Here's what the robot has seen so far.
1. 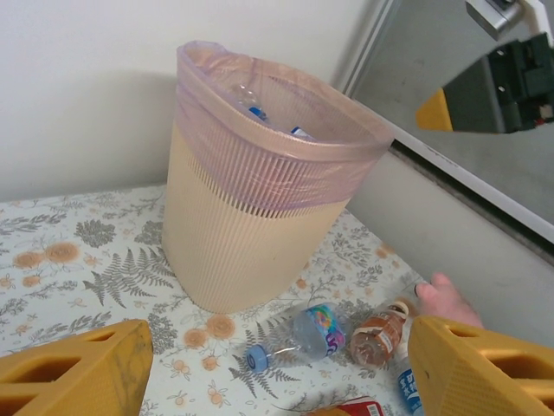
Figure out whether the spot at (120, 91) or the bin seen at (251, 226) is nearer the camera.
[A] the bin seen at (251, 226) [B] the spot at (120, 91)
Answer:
A
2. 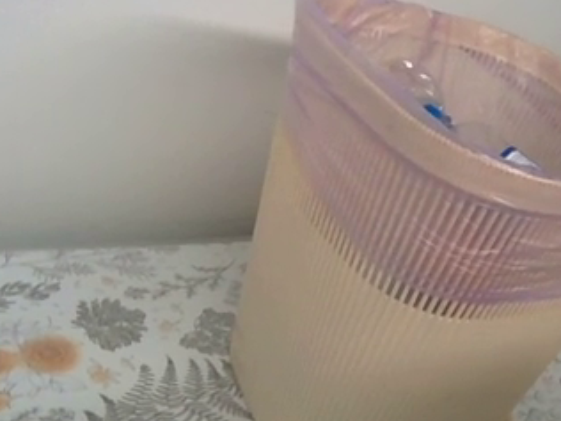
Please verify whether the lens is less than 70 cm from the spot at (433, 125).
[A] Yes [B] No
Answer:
A
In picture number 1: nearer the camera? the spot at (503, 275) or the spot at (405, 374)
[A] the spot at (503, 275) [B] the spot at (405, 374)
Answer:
B
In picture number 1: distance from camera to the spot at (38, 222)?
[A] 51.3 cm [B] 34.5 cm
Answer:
A
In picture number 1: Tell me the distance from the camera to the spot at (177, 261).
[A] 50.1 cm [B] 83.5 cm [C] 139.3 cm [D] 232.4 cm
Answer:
A
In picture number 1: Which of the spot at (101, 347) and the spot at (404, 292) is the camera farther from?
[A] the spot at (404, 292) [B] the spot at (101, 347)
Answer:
A
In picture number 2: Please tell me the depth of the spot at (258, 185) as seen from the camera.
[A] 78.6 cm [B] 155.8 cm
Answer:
A
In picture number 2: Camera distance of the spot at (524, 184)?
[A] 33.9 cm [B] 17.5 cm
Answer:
A
